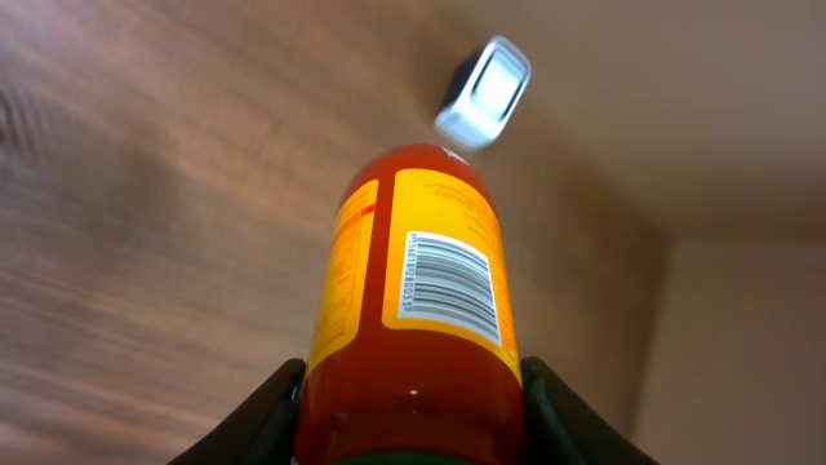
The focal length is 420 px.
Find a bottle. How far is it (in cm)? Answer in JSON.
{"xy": [411, 392], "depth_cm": 7.0}
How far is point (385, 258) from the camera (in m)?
0.094
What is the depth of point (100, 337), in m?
0.383
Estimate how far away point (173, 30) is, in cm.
42.7
